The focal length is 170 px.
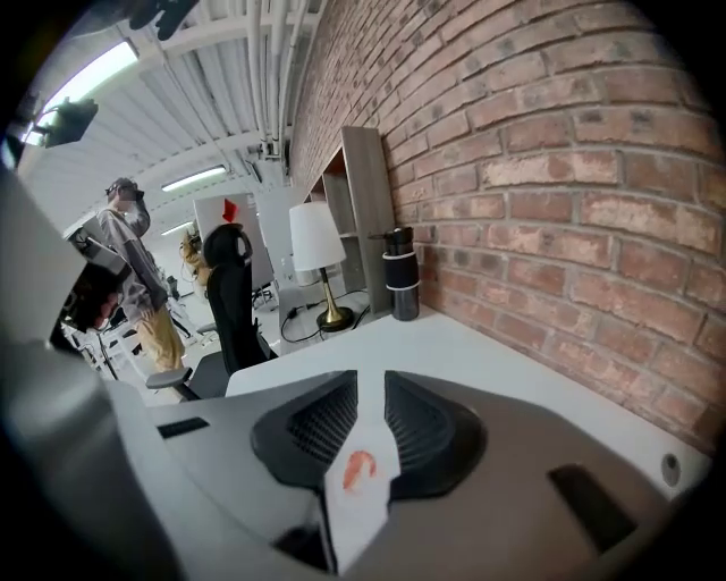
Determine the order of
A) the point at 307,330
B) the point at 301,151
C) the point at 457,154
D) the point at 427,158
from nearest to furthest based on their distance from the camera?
the point at 457,154 < the point at 427,158 < the point at 307,330 < the point at 301,151

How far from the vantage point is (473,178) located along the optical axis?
0.888 feet

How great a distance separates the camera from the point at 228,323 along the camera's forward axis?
54.0cm

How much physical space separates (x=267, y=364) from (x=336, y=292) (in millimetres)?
510

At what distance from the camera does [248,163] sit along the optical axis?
2.550m

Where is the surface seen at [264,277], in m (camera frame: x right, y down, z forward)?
(-0.945, -0.102, 1.463)

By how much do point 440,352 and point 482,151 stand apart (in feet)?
1.353

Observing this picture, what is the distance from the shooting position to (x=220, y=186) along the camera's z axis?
271.2cm

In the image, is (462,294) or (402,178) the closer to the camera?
(462,294)

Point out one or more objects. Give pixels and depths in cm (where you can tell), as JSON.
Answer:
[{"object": "brick wall", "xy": [545, 149]}, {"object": "white-shaded lamp", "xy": [314, 243], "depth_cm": 43.4}]

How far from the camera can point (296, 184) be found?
2531 millimetres

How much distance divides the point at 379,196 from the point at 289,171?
363.4 centimetres

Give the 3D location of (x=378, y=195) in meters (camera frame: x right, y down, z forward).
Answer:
(0.037, -0.284, 0.487)

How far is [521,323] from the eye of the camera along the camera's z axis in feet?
0.870

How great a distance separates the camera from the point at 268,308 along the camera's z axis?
2.952m

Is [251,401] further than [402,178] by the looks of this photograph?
No

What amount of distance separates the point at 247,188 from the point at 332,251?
14.504 ft

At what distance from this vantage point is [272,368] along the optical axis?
0.373 metres
